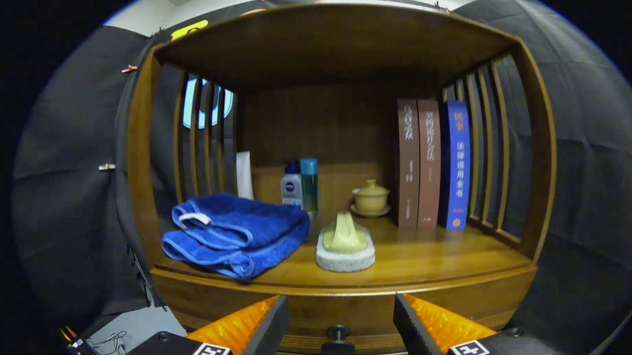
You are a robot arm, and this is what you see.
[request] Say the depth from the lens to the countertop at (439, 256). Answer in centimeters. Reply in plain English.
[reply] The z-distance from the camera to the countertop at (439, 256) is 24.8 cm.
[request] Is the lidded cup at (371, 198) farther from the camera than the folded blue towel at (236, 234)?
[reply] yes
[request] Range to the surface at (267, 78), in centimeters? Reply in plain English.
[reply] From the lens, the surface at (267, 78) is about 47.1 cm away.
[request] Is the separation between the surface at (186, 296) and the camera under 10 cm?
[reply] no
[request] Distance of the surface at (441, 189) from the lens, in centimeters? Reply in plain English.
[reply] The surface at (441, 189) appears at a camera distance of 36.9 cm.
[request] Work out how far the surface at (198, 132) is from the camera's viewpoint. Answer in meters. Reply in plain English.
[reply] From where the picture was taken, the surface at (198, 132) is about 0.412 m away.
